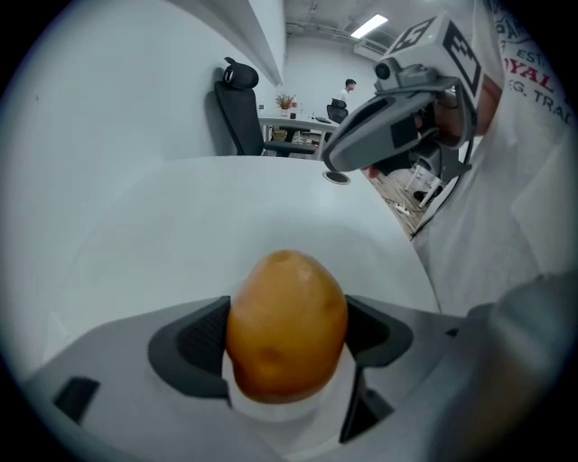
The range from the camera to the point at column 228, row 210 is 202 millimeters.
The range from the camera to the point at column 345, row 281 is 146 millimeters.
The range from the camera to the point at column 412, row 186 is 2154 millimeters.
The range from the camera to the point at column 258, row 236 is 176 millimeters.
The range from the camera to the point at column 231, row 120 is 556 millimeters.
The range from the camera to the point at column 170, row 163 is 303 millimeters.
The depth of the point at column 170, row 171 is 272 millimeters.
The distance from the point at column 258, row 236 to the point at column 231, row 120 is 735 millimeters.
